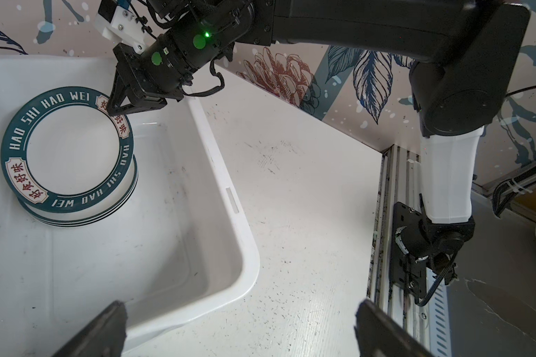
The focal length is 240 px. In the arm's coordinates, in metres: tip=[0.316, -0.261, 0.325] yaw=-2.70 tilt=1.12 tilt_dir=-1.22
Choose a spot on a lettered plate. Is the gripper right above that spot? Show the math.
Lettered plate: pixel (66, 149)
Going straight down, the gripper lands at: (197, 353)
Gap right in the image ≈ -0.222 m
Gap up in the image ≈ 0.229 m
Image right, in the arm's axes = (cos(yaw), sin(yaw)) = (cos(-2.70), sin(-2.70)) = (-0.904, -0.427)
Image up, in the arm's axes = (-sin(yaw), cos(yaw)) = (0.427, -0.904)
Move = gap right × image right + gap up × image up = -0.222 × (-0.904, -0.427) + 0.229 × (0.427, -0.904) = (0.298, -0.112) m
Goal = tip + move = (0.316, -0.261) + (0.298, -0.112) = (0.614, -0.373) m
Distance to move = √(0.298² + (-0.112)²) = 0.318 m
Lined up (within 0.02 m)? 0.318 ≥ 0.02, so no
